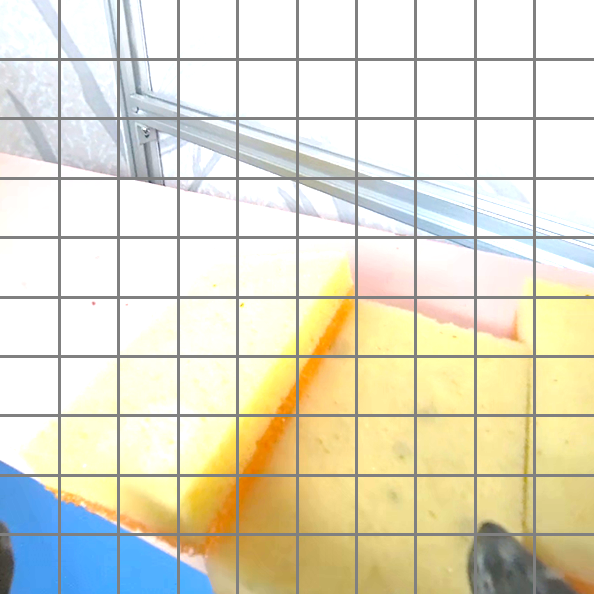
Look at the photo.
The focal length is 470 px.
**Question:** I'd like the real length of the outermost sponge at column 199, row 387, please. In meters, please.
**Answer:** I'd say 0.119 metres.

